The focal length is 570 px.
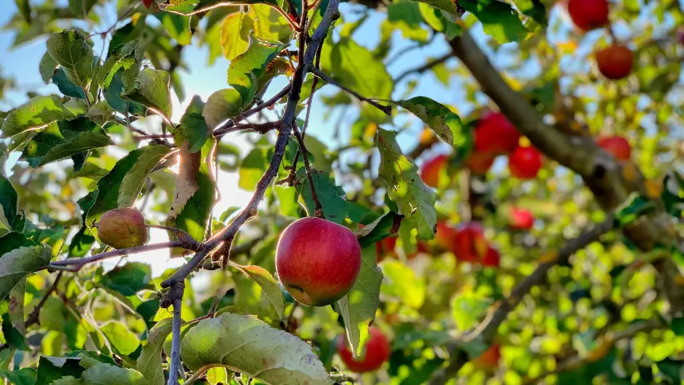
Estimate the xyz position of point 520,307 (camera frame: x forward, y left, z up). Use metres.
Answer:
(3.14, -0.98, -0.63)

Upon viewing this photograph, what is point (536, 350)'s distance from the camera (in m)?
3.17

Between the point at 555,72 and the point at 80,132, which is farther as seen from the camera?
the point at 555,72

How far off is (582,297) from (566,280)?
15.2 inches

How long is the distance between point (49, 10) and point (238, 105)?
1.64m

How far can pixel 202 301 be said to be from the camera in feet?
4.62

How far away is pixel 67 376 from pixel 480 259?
238cm

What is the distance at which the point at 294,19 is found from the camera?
2.69ft

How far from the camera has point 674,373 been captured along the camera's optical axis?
1.56 meters

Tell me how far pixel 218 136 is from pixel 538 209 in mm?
3089

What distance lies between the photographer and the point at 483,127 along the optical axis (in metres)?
2.65

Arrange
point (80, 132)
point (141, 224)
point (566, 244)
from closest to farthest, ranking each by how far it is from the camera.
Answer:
point (141, 224) < point (80, 132) < point (566, 244)

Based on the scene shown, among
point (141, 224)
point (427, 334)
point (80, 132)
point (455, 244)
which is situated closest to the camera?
point (141, 224)

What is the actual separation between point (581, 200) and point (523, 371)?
181 centimetres

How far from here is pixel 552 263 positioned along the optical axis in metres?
2.18

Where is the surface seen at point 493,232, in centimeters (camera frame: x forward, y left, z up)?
(393, -104, -27)

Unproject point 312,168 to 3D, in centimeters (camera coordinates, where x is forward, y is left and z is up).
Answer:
(107, 6, 5)

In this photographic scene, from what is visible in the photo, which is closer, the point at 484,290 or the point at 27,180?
the point at 27,180

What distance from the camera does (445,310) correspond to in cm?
300

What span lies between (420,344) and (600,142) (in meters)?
1.54

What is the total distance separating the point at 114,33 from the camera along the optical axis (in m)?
1.47

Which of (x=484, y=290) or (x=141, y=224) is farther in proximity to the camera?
(x=484, y=290)

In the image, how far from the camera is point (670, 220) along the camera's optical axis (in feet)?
7.06
